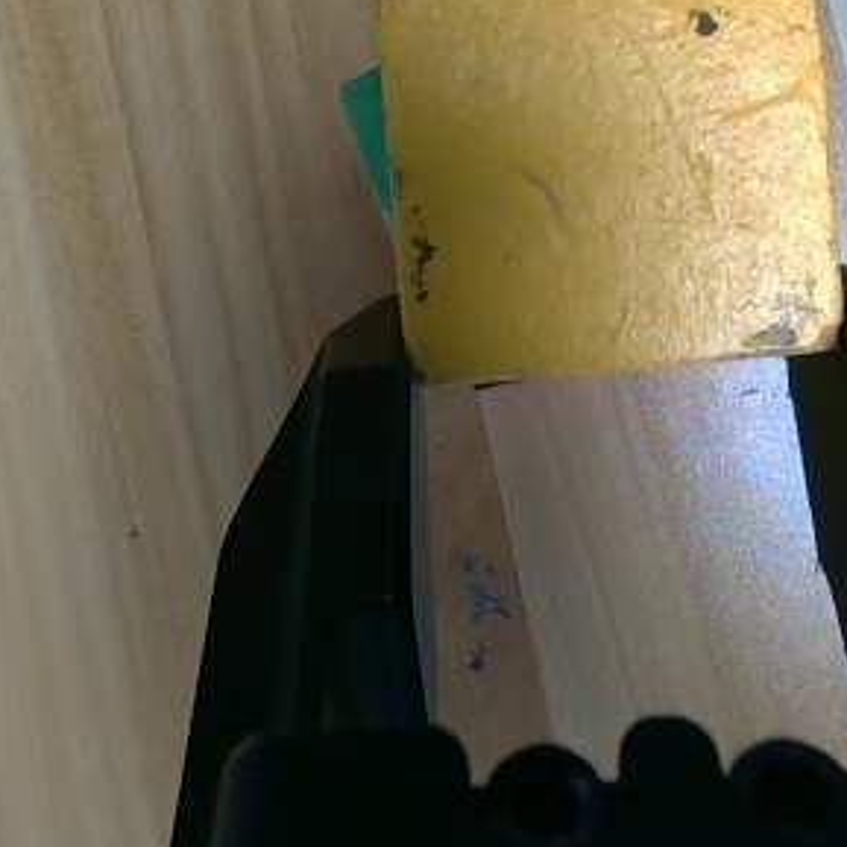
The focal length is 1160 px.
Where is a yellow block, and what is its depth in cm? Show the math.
Pixel: (605, 74)
Edges: (392, 158), (827, 122)
Span in pixels = √((827 - 392)² + (158 - 122)²) = 436 px
Physical span ≈ 3.7 cm
Distance from the camera = focal length × physical span / span in pixels = 1160 × 3.7 / 436 = 9.8 cm
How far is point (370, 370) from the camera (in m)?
0.10
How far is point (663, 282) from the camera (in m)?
0.10
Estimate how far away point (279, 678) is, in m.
0.08
